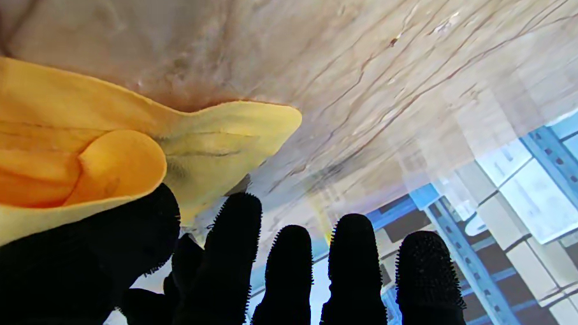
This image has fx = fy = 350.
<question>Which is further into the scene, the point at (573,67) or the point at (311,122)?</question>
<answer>The point at (573,67)</answer>
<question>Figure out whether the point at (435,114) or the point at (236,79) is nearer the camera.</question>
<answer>The point at (236,79)</answer>
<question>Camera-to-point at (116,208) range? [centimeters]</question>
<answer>6.5 cm</answer>
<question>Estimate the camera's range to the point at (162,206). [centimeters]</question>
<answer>7.3 cm</answer>
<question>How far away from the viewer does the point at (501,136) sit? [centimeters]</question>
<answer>27.5 cm</answer>
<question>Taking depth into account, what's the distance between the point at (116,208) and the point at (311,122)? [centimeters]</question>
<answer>7.1 cm</answer>
